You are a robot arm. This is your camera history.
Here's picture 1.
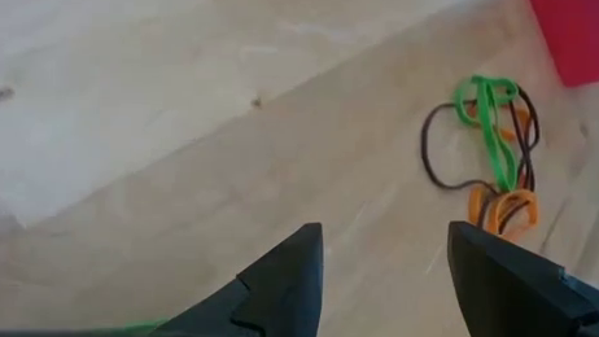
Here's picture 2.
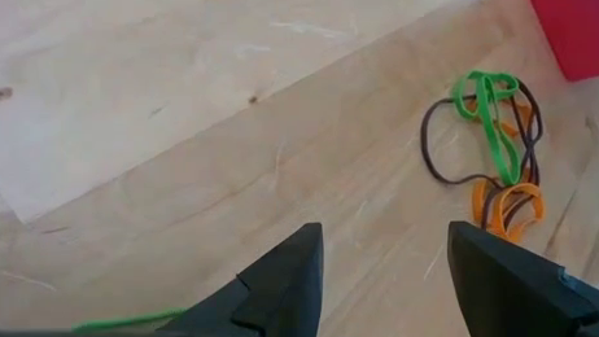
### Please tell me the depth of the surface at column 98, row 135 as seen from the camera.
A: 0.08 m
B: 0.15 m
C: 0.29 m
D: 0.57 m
B

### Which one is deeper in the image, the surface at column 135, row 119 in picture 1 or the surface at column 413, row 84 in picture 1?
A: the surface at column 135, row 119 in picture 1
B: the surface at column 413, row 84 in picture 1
B

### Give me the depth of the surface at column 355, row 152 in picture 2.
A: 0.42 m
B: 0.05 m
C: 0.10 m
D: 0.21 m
D

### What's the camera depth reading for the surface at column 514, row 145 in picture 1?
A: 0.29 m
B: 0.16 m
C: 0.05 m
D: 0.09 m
A

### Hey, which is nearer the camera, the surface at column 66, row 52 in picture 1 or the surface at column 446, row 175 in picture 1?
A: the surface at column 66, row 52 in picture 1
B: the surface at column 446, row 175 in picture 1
A

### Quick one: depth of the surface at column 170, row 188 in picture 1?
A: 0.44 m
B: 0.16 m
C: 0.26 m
B

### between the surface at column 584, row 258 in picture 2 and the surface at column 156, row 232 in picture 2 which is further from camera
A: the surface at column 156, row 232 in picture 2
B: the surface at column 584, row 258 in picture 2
B

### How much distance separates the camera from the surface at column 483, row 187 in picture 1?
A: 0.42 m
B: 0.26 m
B

